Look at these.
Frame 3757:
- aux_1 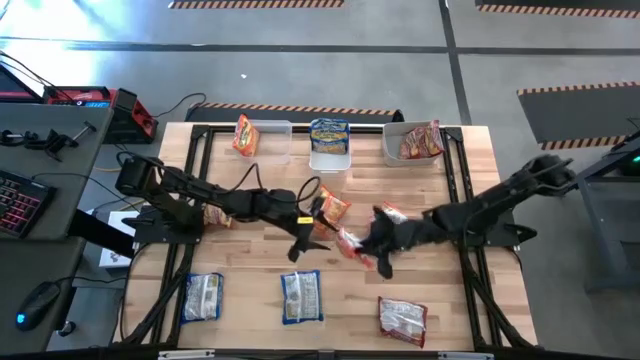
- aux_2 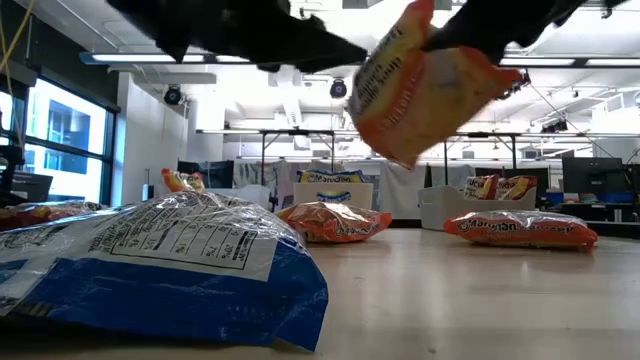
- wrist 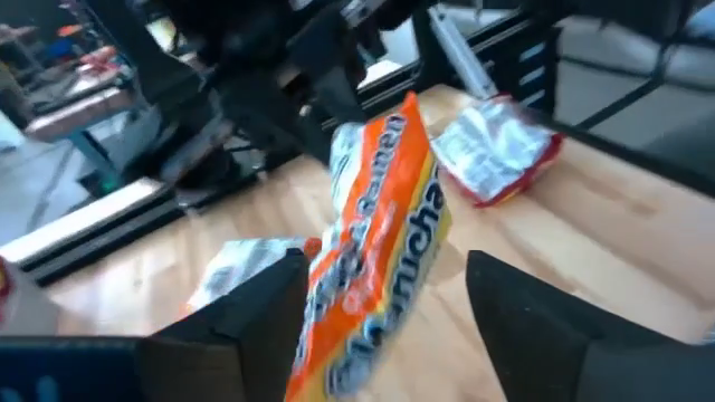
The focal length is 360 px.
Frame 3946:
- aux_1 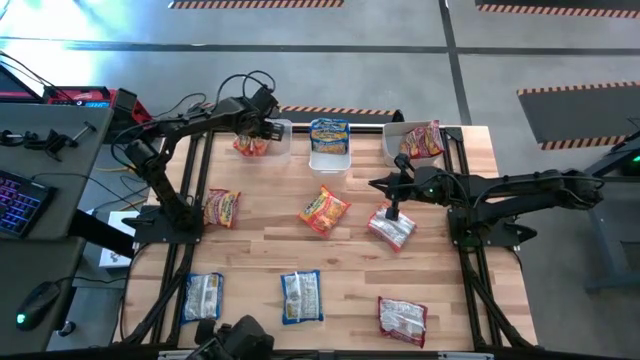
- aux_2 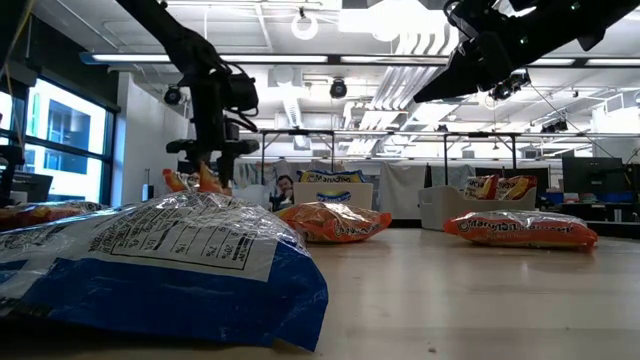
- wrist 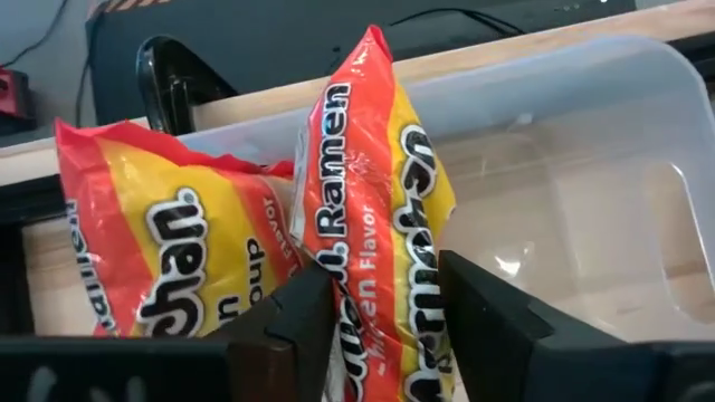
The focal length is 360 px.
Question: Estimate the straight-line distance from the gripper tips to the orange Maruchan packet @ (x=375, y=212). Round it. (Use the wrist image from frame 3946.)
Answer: about 0.03 m

